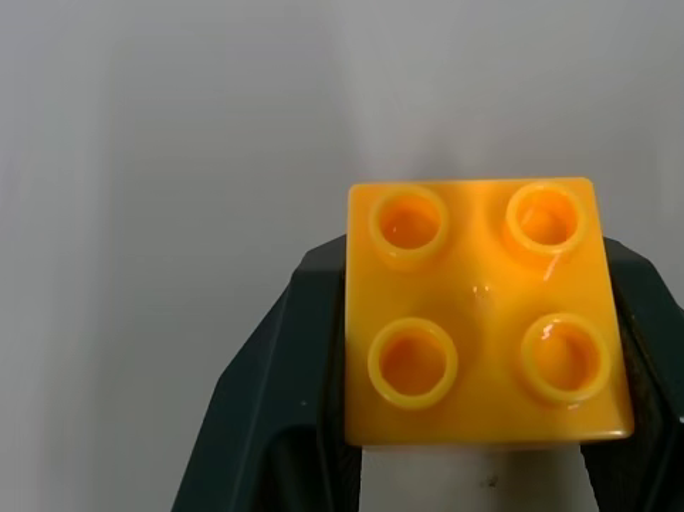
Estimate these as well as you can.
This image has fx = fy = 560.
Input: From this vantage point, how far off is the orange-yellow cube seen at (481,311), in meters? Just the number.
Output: 0.070
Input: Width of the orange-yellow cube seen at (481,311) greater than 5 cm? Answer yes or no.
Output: No.
